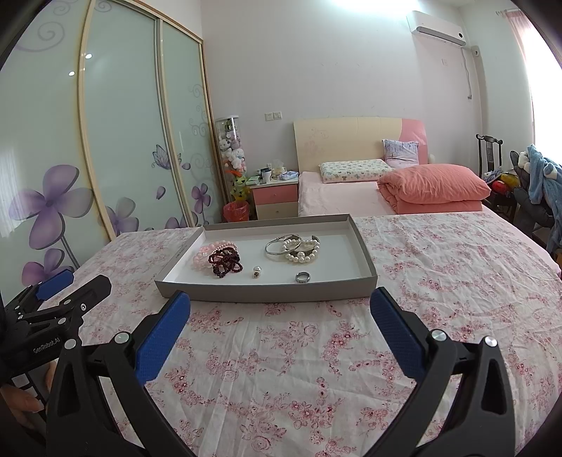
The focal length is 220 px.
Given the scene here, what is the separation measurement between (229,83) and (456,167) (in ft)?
7.40

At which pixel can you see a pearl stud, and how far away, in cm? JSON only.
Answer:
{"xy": [257, 271], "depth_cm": 33.7}

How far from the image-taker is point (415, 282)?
266 mm

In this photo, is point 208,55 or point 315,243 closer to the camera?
point 315,243

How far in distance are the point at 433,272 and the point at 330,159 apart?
6.655 feet

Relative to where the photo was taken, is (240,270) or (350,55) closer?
(240,270)

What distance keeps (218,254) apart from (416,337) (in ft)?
1.18

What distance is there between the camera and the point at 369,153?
204.1 cm

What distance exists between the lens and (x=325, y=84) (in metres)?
1.86

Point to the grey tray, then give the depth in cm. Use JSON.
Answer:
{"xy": [267, 292], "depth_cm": 26.9}

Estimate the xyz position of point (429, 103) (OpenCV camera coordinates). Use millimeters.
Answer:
(1710, -1441, 1747)

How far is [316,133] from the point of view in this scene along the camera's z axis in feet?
6.71

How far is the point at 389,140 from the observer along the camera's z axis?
6.181ft

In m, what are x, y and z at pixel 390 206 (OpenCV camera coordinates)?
(0.708, -0.142, 1.266)

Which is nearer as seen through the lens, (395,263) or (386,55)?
(395,263)

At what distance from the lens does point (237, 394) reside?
16.2cm

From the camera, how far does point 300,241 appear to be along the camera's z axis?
39.5cm

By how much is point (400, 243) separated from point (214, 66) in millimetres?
2546

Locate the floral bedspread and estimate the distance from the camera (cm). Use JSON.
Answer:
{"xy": [439, 281], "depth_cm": 25.1}

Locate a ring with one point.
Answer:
(302,277)

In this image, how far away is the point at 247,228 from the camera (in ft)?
1.52
